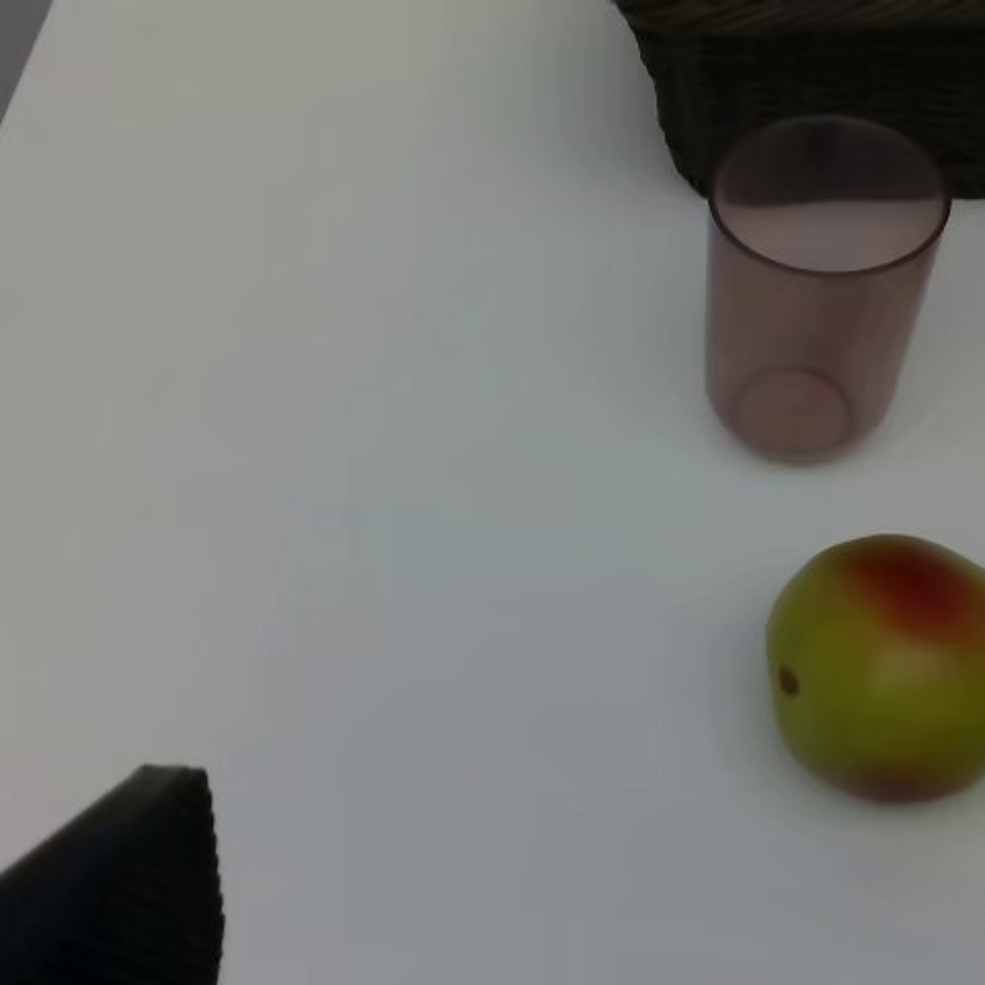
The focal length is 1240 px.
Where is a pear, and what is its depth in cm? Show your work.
Pixel: (910, 667)
Opposite edges: (861, 794), (962, 559)
Span in the image = √((962 − 861)² + (794 − 559)²) = 256 px
Real span ≈ 6.0 cm
Distance from the camera = focal length × real span ÷ span in the image = 1240 × 6.0 ÷ 256 = 29.1 cm
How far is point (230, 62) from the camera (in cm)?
48.0
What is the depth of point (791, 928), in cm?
29.9
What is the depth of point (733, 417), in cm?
36.2
